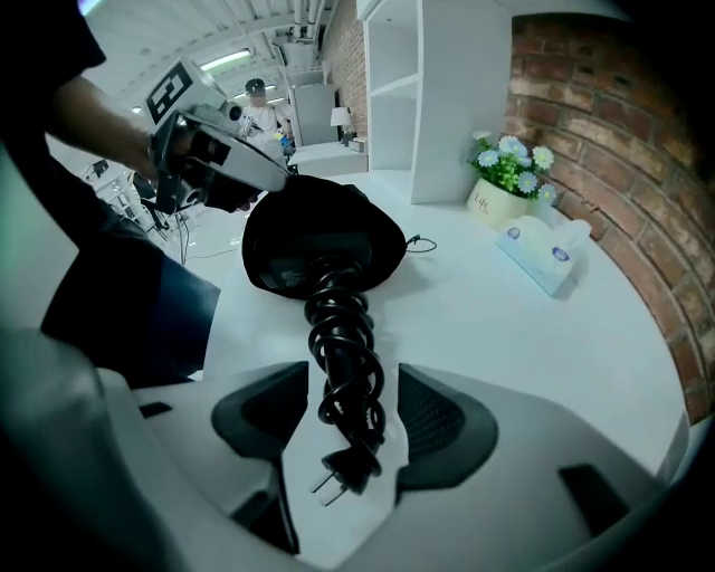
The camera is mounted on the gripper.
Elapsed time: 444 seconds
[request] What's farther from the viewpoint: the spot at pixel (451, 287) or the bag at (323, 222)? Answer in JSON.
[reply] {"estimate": "spot at pixel (451, 287)"}
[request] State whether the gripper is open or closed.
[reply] The gripper is open.
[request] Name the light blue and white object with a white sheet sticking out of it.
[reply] It is a box of tissues.
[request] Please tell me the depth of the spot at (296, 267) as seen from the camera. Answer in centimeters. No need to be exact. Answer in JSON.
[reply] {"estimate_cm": 17}
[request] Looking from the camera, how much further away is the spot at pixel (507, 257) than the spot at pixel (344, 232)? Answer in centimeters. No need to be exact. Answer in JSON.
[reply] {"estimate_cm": 6}
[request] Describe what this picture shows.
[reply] A wrist-level view shows a gripper's jaws around a black coiled cord with a plug, which leads to a black pouch on a white table, with potted flowers and a tissue box by a brick wall and a person holding another gripper device at the left.
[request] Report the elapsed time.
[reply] The elapsed time is 444 seconds.
